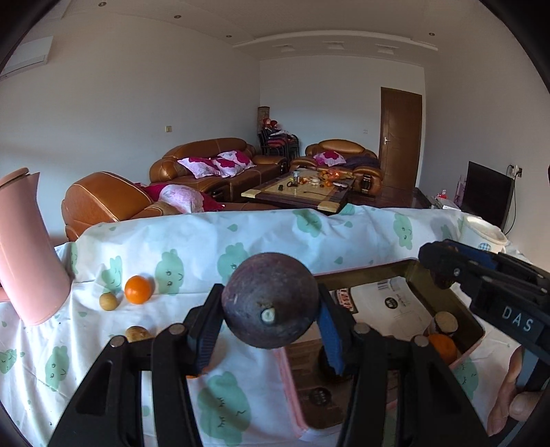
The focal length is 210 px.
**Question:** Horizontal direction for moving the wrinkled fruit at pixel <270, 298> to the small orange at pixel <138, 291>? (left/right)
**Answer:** Left

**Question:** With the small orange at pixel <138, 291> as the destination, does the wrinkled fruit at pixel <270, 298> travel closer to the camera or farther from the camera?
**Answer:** Farther

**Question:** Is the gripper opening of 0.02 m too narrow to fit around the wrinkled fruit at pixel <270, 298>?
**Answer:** Yes

